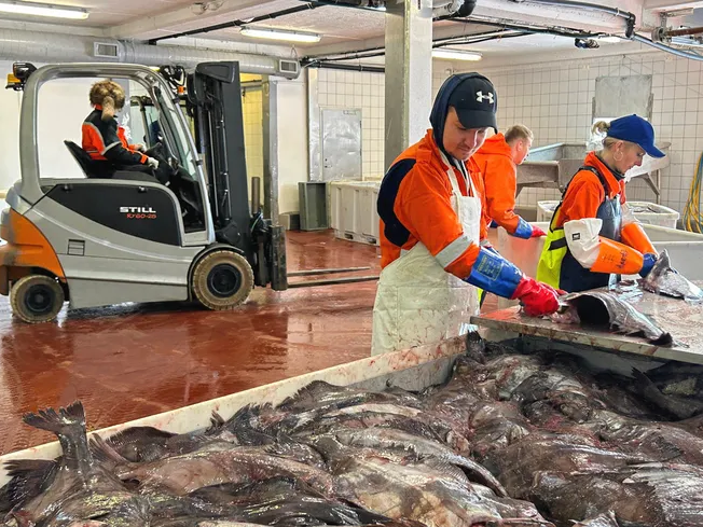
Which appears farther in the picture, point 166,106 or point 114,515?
point 166,106

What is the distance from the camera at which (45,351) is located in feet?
20.4

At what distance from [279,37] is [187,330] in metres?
6.00

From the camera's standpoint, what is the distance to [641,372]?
2879mm

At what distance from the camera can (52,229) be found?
23.0 feet

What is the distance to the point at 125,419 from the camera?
461 cm

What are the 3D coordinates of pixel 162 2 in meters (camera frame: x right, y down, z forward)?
(-2.26, -3.13, 9.09)

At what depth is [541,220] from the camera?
9105 mm

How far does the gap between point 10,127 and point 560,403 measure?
10.6 meters

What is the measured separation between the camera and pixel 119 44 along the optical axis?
1074cm

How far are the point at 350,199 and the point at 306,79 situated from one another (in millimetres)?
2923

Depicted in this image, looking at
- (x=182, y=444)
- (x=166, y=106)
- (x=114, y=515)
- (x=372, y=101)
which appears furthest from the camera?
(x=372, y=101)

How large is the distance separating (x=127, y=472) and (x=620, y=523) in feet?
4.33

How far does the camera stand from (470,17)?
25.0ft

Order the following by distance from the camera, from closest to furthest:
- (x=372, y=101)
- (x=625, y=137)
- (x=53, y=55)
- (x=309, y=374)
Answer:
(x=309, y=374) → (x=625, y=137) → (x=53, y=55) → (x=372, y=101)

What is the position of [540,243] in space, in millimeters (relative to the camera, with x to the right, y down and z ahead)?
(1580, -171, 6254)

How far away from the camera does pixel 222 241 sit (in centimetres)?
775

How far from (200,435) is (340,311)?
5292mm

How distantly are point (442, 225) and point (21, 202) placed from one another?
525cm

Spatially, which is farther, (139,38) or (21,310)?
(139,38)

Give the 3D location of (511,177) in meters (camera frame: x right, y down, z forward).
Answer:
(1.25, -0.68, 5.87)

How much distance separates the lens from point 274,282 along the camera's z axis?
26.0 ft
